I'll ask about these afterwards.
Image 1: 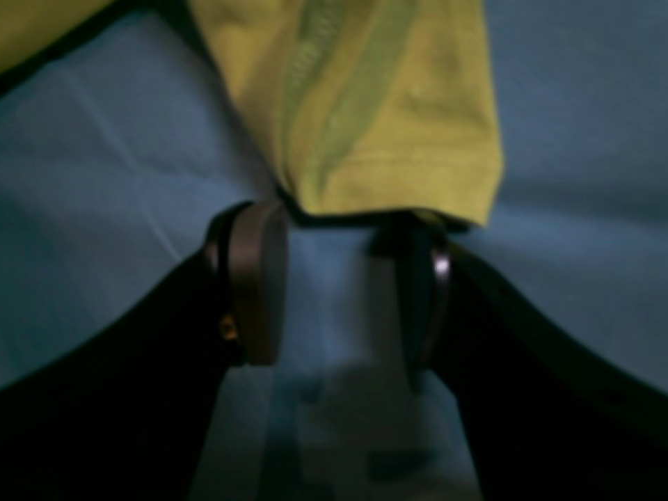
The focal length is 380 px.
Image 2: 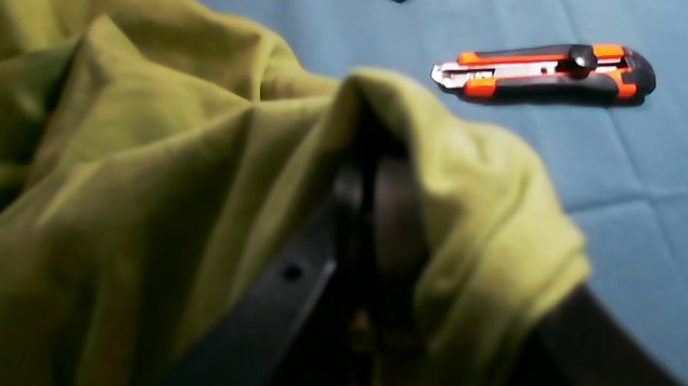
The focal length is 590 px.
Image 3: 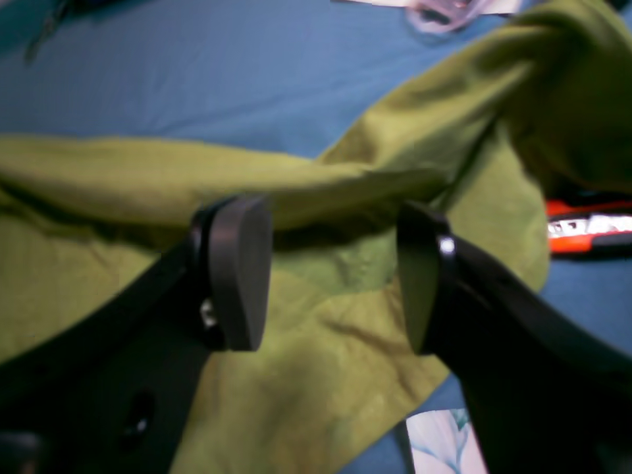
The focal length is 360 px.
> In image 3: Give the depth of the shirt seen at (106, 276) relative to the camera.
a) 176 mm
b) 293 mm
b)
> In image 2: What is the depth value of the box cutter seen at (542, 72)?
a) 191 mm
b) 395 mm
b)
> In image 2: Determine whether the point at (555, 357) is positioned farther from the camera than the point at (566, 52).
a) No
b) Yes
a)
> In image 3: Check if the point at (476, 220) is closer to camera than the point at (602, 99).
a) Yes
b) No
b)
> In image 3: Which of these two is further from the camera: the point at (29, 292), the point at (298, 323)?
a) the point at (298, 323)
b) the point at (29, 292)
b)
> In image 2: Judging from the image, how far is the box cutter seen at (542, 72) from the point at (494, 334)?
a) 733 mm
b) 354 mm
b)
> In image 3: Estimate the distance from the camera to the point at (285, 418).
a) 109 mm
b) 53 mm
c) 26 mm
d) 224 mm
d)
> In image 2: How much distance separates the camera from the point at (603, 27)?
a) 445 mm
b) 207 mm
a)
